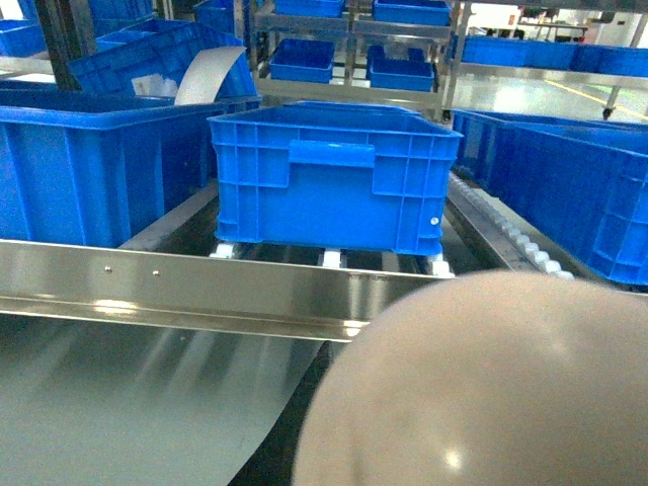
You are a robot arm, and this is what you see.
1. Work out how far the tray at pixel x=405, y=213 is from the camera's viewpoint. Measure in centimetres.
Roughly 52.8 centimetres from the viewpoint.
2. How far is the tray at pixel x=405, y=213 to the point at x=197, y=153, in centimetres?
Best guess: 39.9 centimetres.
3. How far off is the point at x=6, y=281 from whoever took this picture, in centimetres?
Estimated at 46.9 centimetres.
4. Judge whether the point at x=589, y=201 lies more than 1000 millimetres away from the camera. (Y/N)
N
